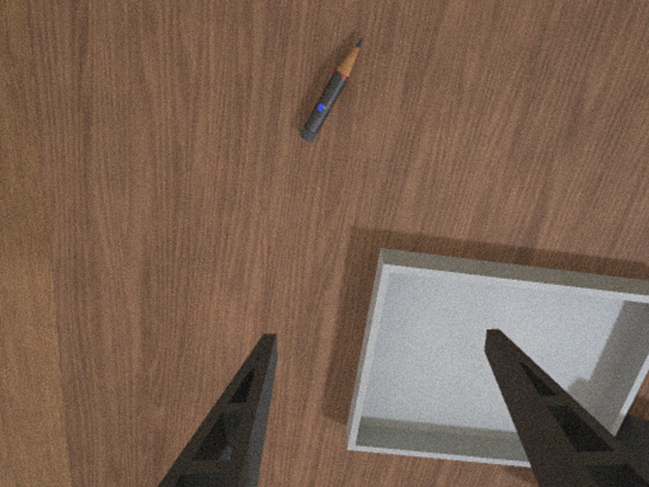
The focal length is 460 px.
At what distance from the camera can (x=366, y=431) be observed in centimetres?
54.9

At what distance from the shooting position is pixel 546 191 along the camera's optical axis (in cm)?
42.7

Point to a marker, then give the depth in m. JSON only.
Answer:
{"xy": [329, 96], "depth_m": 0.383}

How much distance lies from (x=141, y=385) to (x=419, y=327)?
323mm

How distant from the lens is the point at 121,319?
0.505 metres

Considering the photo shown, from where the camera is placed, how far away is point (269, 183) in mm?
433

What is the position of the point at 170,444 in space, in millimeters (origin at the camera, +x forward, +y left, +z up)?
(584, 187, -245)

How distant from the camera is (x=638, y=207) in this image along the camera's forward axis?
1.412 feet

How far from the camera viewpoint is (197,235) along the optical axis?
45.9 centimetres

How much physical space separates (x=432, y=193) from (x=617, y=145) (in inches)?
6.77

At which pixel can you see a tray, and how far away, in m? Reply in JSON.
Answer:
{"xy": [450, 368], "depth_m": 0.517}

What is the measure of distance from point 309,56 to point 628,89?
0.909ft

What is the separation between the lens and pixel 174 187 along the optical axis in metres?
0.438

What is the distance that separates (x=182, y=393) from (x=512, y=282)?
0.385m

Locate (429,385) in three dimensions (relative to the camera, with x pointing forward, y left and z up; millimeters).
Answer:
(529, -121, -162)

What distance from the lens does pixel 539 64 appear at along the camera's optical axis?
1.239ft
